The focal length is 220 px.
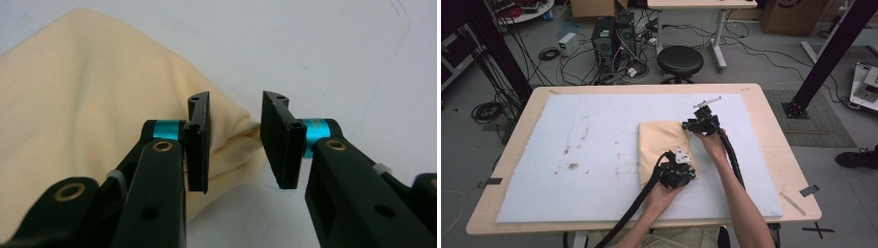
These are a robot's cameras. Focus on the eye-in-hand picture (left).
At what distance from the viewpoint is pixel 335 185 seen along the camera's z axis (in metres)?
0.06

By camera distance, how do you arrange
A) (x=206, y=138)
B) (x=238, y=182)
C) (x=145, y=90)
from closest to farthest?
(x=206, y=138) → (x=238, y=182) → (x=145, y=90)

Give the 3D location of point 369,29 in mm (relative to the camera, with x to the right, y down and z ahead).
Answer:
(107, -66, 157)

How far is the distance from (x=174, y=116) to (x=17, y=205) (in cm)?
10.0

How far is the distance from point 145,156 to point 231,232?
67 mm

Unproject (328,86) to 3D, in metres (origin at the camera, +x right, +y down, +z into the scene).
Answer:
(0.069, -0.024, 0.141)

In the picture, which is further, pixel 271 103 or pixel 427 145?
pixel 427 145

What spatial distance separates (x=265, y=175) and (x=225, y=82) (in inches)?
2.60

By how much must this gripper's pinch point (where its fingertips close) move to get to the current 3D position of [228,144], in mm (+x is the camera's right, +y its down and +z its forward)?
(-4, 4, 2)

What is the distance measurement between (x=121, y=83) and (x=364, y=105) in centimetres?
15.4

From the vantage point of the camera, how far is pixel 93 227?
5.4 cm

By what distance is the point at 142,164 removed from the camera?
0.217 feet

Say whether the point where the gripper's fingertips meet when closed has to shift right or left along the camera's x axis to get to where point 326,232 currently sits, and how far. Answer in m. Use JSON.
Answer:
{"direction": "right", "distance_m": 0.023}

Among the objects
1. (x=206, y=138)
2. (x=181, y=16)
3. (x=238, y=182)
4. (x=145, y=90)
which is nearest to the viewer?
(x=206, y=138)

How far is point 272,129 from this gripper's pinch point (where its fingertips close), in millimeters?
23

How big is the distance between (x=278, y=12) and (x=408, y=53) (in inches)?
3.62

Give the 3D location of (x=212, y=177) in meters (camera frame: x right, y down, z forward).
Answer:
(-0.003, 0.026, 0.110)

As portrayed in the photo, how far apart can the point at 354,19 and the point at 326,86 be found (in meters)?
0.07

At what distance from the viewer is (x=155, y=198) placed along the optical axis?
5.4cm

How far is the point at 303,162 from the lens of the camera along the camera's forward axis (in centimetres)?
11.1

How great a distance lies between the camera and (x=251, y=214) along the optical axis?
114 millimetres

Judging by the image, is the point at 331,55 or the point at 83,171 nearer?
the point at 83,171

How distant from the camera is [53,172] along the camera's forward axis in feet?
0.43

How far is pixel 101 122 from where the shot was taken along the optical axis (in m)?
0.13

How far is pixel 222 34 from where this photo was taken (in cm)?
16.9

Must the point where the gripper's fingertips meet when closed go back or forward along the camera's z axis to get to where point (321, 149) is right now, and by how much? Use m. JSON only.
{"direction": "back", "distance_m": 0.039}

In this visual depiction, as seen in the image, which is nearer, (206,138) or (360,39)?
(206,138)
